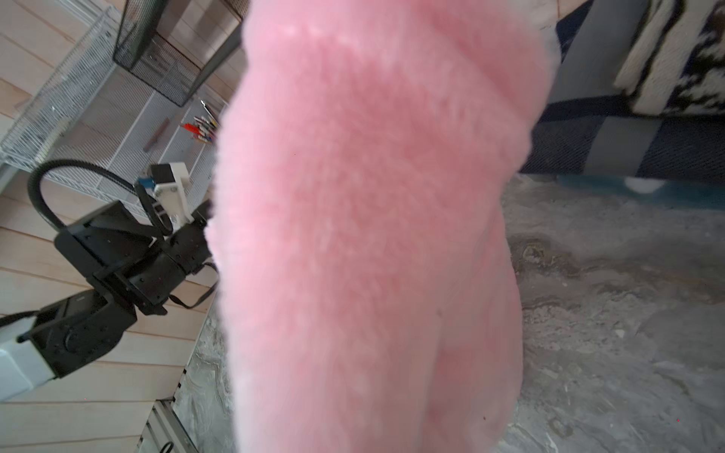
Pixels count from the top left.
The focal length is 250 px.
Input: If you measured from the camera, would the spot at (519, 433) or the spot at (146, 329) be closer?
Output: the spot at (519, 433)
Input: How far would I have to move to get from the spot at (72, 432) to the spot at (626, 304) in a straight line? (in centimetres) A rough figure will do. Write numbers in words.
Output: ninety-three centimetres
Input: Quick one: depth of the spot at (585, 56)? (in centimetres) A rough figure will do. Write numbers in words.
Output: twenty-five centimetres
Input: which one is more distant the spot at (607, 338) or the spot at (72, 432)
Output: the spot at (72, 432)
Input: Along the viewing direction, how far away is the spot at (620, 283)? (in centimetres) A rough figure will do. Write numbers in words.
Output: twenty-one centimetres
Input: How far into the scene is the spot at (626, 304), counting from the camera? (in centimetres) A rough figure will do. Write numbers in words.
Output: twenty-one centimetres
